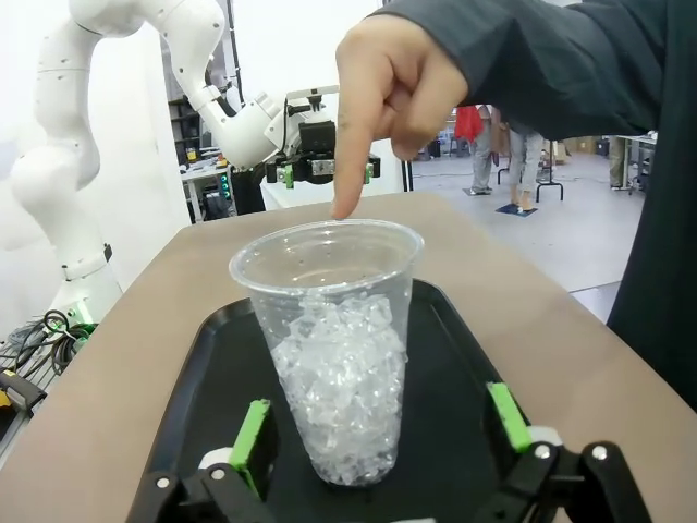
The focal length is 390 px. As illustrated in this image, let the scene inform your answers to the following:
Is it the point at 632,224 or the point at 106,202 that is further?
the point at 632,224

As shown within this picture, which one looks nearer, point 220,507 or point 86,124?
point 220,507

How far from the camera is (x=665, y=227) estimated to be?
28.7 cm

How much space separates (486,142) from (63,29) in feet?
13.016

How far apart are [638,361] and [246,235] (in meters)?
0.646

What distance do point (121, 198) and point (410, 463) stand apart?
5.703ft

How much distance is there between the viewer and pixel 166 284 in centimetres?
54.6

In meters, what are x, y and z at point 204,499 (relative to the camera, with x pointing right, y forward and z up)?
(-0.039, 0.089, -0.062)

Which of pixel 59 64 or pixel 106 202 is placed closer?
pixel 59 64

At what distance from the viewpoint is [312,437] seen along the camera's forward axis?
200 millimetres

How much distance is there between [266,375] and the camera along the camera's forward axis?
0.335 meters

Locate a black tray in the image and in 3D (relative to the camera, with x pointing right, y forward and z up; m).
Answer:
[207, 360], at (-0.139, 0.362, -0.086)

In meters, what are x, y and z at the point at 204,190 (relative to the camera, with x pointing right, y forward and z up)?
(-1.254, 3.175, 0.724)

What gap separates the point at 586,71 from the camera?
0.225 meters

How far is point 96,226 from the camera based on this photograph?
65.6 centimetres

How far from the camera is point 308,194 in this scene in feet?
7.312

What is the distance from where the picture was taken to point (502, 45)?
0.208 m

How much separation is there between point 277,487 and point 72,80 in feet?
2.304
